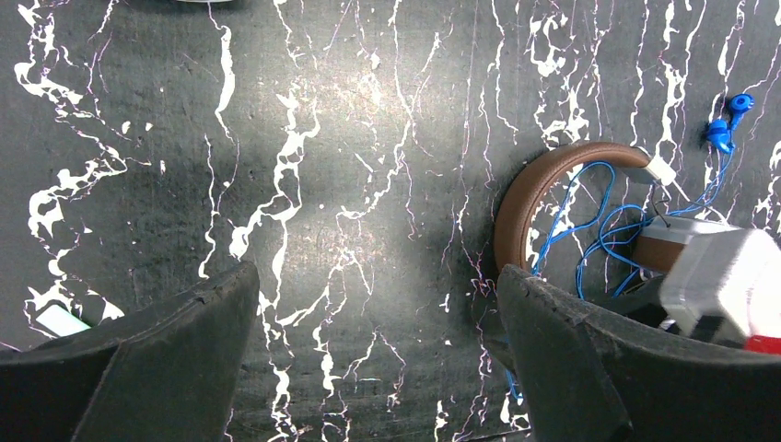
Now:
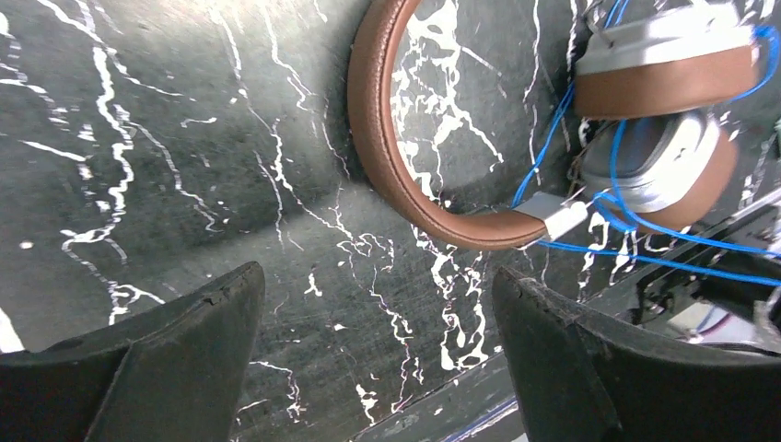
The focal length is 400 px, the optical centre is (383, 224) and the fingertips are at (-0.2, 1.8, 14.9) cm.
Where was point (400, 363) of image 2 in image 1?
[473, 396]
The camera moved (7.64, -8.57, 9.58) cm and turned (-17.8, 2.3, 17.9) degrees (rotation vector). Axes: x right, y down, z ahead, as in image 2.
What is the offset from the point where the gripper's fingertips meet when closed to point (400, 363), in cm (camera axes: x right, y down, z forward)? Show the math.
Match in image 1: (473, 396)
Lens distortion: small
Corrected for the turn = (473, 396) rotated by (17.8, -2.3, -17.9) degrees = (477, 233)
Shift in y = 233 - 363 = -130 px
Pixels from centre = 233 - 224 = 9 px
Depth = (focal length · move down - pixels from centre · move ahead) / shift = (400 · (-8.57) - 9 · 9.58) / (-130) = (-3428 - 86.22) / (-130) = -3514.22 / (-130) = 27.0 cm
Right of the camera = (x - centre x) · depth / focal length = (400 - 383) · 27.0 / 400 = 1.1 cm
Down from the camera = (y - centre y) · depth / focal length = (363 - 224) · 27.0 / 400 = 9.4 cm
Offset = (right, down, depth) - fingertips = (1.1, 9.4, 27.0) - (-0.2, 1.8, 14.9) = (1.3, 7.6, 12.1) cm
Would closing now pinch that exact spot? no
